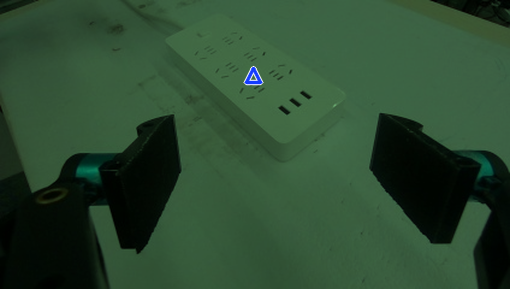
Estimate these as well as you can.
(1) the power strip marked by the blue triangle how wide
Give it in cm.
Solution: Somewhere near 9.0 cm.
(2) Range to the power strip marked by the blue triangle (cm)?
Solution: 26.9 cm or so.
